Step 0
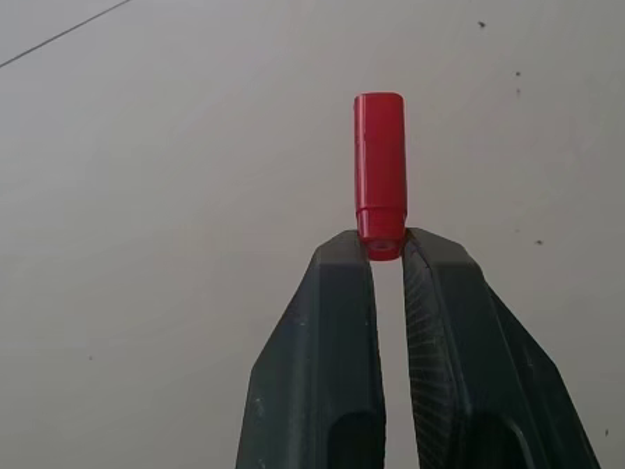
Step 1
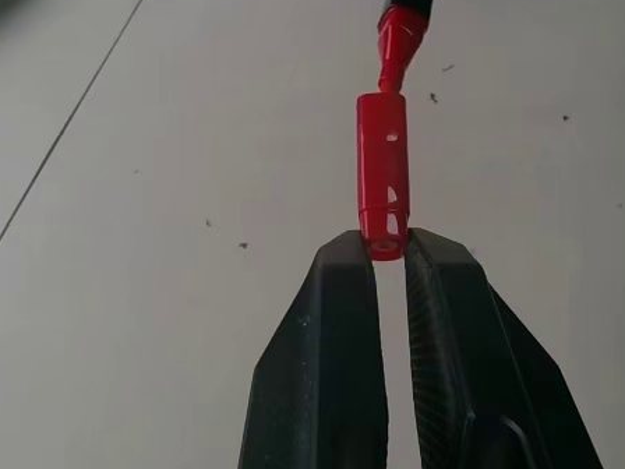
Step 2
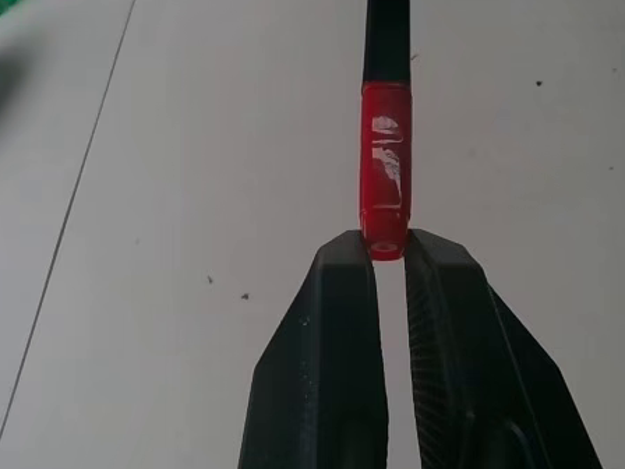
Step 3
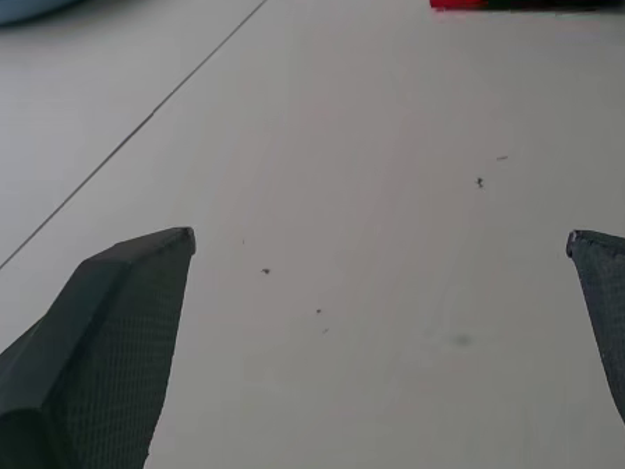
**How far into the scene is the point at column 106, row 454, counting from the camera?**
0.069 metres

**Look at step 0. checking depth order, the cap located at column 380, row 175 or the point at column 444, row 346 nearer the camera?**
The point at column 444, row 346

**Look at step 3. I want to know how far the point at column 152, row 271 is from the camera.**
0.083 metres

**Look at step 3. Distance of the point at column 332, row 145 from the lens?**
0.231 metres

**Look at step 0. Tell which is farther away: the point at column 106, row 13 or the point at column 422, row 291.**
The point at column 106, row 13

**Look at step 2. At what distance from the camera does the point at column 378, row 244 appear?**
0.094 metres

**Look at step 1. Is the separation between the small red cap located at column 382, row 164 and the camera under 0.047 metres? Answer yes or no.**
No

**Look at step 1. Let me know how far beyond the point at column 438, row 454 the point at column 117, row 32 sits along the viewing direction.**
0.220 metres

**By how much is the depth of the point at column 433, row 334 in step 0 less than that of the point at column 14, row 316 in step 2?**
0.159 metres

